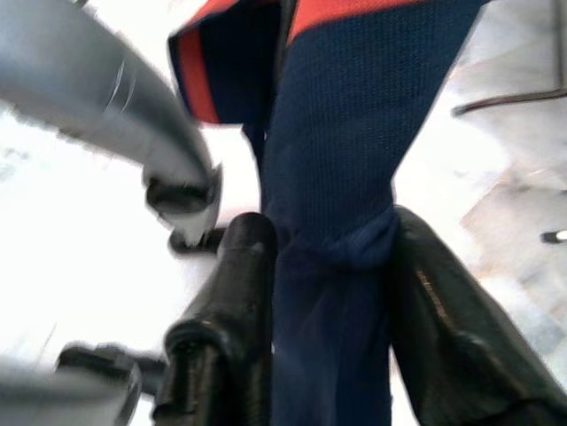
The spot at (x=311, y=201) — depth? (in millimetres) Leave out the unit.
73
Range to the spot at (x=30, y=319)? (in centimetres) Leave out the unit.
72.8
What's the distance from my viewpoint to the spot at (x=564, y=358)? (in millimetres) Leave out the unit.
766
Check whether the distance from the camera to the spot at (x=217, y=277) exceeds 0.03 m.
yes
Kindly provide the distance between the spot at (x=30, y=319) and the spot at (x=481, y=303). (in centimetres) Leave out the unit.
89.3
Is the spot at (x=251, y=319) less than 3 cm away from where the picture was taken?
no
